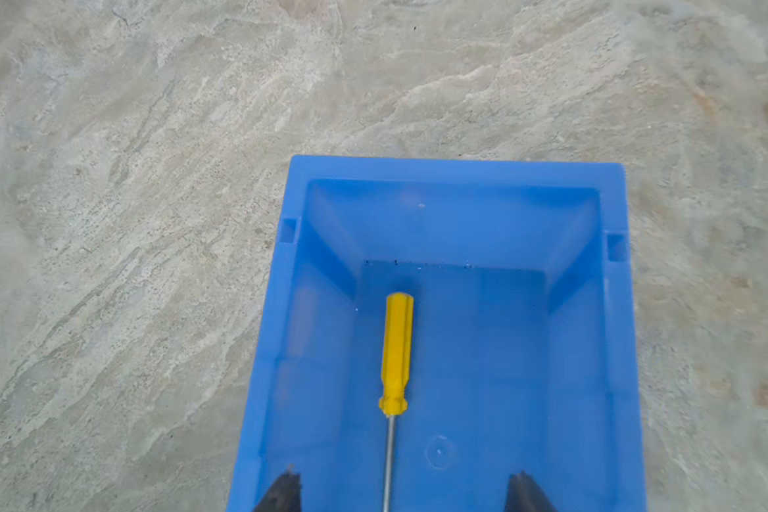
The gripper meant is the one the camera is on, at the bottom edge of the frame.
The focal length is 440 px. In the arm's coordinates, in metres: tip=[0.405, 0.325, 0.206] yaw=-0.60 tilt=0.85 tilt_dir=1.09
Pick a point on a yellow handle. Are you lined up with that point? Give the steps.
Yellow handle: at (399, 314)
Spot straight below the gripper: (442, 456)
Offset right in the picture ≈ -0.023 m
Offset up in the picture ≈ 0.076 m
Picture right, in the arm's axes = (cos(yaw), sin(yaw)) = (cos(-0.60), sin(-0.60)) = (0.825, -0.565)
Picture up, in the arm's axes = (-sin(yaw), cos(yaw)) = (0.565, 0.825)
Move = offset right × picture right + offset up × picture up = -0.023 × (0.825, -0.565) + 0.076 × (0.565, 0.825) = (0.024, 0.076) m
Goal = tip + move = (0.405, 0.325) + (0.024, 0.076) = (0.429, 0.401) m
Distance to move = √(0.024² + 0.076²) = 0.080 m
Lined up (within 0.02 m)? 0.080 ≥ 0.02, so no
